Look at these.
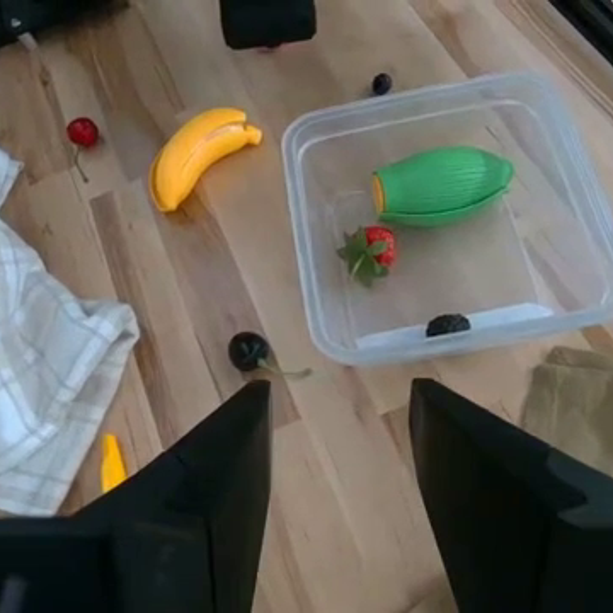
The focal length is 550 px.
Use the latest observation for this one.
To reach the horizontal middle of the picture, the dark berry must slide left.
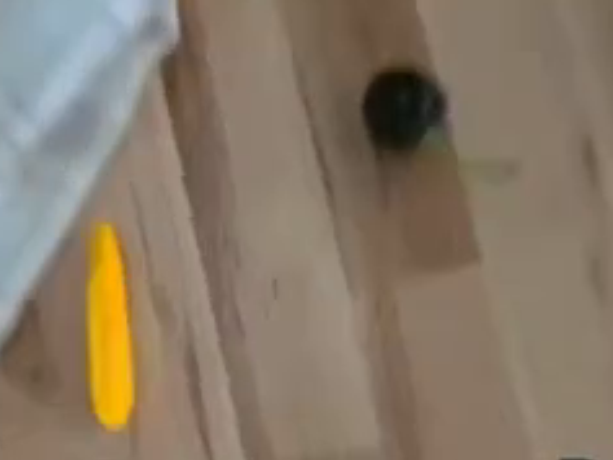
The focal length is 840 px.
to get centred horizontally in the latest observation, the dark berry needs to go left.
